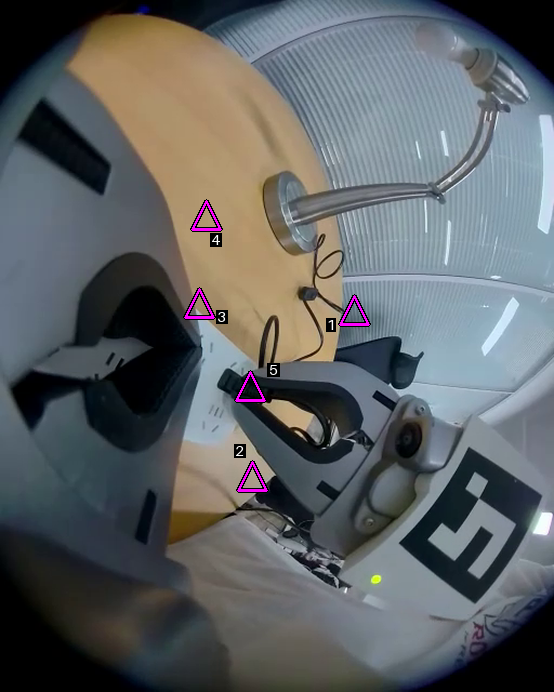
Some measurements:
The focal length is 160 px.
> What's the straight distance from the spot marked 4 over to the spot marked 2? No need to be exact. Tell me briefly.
Roughly 35 centimetres.
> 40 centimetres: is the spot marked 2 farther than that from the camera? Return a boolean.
false
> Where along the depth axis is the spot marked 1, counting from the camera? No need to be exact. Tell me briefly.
Estimated at 96 centimetres.
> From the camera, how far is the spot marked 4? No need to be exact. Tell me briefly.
Roughly 12 centimetres from the viewpoint.
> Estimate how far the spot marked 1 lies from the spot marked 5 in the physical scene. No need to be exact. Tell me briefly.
100 centimetres or so.
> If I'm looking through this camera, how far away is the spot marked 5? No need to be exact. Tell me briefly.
About 12 centimetres.
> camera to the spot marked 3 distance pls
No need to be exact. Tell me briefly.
Approximately 13 centimetres.
